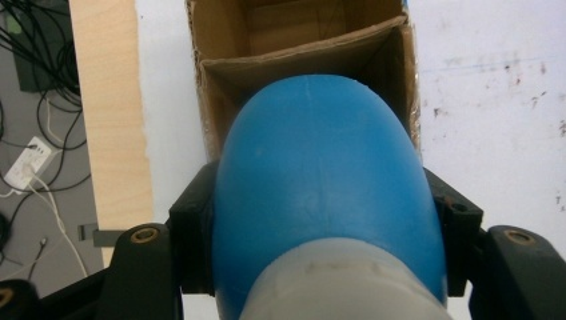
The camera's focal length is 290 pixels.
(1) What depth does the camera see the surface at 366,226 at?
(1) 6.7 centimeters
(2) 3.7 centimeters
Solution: 1
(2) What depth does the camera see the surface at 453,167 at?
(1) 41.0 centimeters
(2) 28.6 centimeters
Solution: 2
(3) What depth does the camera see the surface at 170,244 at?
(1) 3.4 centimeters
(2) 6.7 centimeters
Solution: 2
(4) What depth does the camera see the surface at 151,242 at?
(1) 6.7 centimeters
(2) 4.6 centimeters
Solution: 1
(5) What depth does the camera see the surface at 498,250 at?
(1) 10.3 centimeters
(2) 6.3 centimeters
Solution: 2
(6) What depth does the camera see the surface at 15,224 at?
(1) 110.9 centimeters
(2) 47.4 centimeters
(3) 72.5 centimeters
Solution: 1
